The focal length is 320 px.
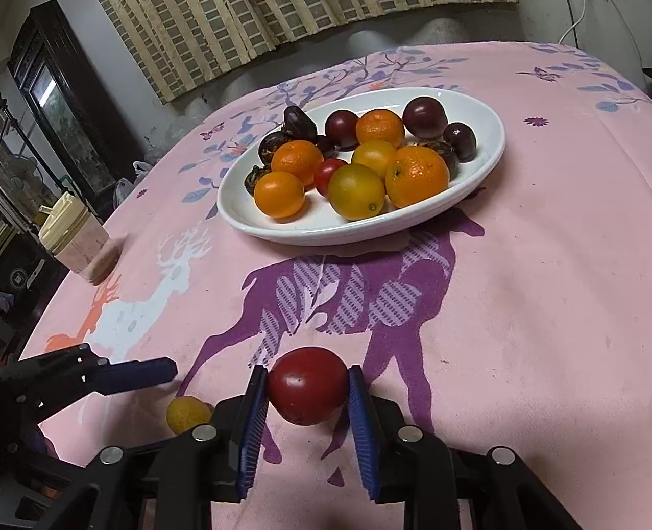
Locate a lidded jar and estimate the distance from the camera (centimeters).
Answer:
(74, 246), 30.9 centimeters

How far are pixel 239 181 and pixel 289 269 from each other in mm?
137

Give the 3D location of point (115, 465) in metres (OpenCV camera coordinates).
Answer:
(-0.052, 0.049, 0.053)

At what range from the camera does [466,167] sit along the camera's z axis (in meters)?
0.22

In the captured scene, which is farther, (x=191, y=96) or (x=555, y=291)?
(x=191, y=96)

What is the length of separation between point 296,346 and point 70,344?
31.6cm

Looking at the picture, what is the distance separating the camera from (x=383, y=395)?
13.5 centimetres

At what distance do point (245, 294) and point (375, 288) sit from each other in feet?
0.30

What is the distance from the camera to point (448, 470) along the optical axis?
0.194ft

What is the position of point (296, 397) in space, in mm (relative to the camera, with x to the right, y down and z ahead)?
(-10, 47, 104)

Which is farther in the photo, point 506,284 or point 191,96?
point 191,96

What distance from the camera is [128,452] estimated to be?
0.06 m

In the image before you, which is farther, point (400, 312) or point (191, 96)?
point (191, 96)

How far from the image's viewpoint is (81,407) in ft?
0.65

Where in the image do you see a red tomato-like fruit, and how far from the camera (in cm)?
[308,392], 10.4 cm

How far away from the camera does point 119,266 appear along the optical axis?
0.35 m

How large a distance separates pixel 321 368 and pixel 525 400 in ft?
0.29

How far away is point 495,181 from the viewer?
0.20 m

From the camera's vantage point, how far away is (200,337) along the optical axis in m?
0.21
